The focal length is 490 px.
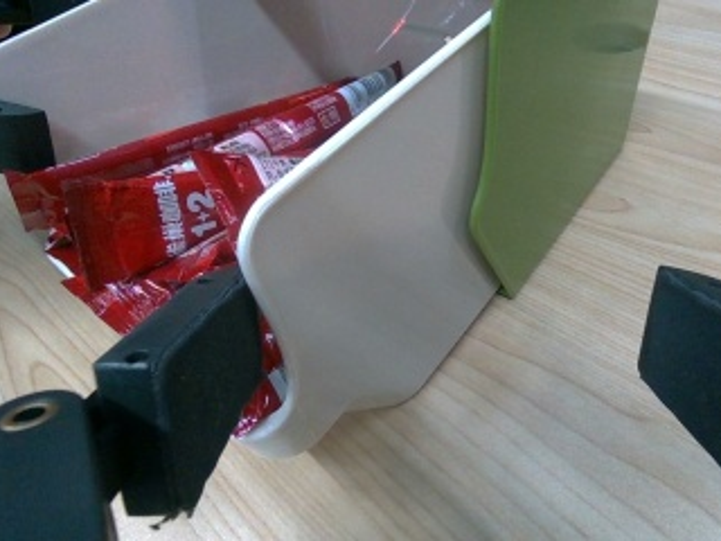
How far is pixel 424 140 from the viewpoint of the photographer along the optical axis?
11.0 centimetres

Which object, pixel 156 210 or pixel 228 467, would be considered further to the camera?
pixel 228 467

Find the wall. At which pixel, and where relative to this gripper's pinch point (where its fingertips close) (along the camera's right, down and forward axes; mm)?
[377,246], offset (-14, -12, 5)

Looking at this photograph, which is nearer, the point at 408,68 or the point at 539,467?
the point at 539,467

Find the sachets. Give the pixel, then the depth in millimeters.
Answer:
[152,226], 152 millimeters

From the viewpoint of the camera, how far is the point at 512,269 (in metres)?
0.177

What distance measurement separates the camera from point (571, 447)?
153 millimetres

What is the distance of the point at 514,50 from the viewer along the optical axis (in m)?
0.113

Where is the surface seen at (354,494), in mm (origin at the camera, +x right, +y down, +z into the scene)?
(-1, 72, 158)

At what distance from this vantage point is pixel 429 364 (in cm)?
17.1

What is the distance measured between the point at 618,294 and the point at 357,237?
0.134 meters

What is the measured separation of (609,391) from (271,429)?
12.1 centimetres

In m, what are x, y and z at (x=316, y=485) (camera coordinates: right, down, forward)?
(-0.014, 0.071, 0.163)

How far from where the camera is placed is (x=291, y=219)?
0.079 m

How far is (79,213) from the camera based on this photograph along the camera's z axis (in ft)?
0.486

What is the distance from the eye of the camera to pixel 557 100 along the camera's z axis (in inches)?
5.76

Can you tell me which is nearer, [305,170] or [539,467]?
[305,170]

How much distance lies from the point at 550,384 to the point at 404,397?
5.3 centimetres

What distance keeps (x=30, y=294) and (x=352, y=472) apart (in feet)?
0.629
